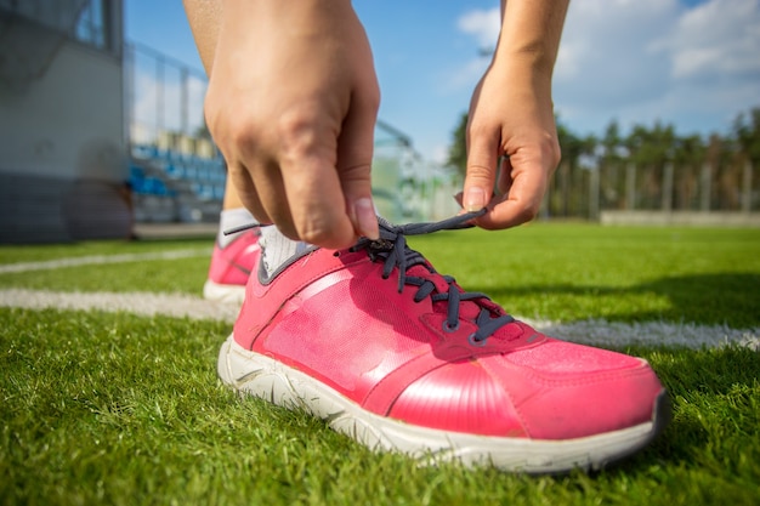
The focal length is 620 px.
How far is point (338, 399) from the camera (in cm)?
37.7
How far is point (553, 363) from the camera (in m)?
0.350
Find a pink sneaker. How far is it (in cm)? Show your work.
Pixel: (434, 364)
Edge pixels: (244, 310), (659, 426)
Span in the image = √((659 − 244)² + (426 − 310)²) = 431 px
Real span ≈ 25.4 cm
Distance = focal length × real span / span in the image = 620 × 25.4 / 431 = 36.5 cm
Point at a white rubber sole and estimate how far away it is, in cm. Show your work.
Pixel: (429, 438)
Edge pixels: (221, 376), (644, 445)
Span in the image = √((644 − 221)² + (445 − 376)²) = 429 px
Real span ≈ 23.7 cm
Distance = focal length × real span / span in the image = 620 × 23.7 / 429 = 34.3 cm
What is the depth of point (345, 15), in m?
0.295
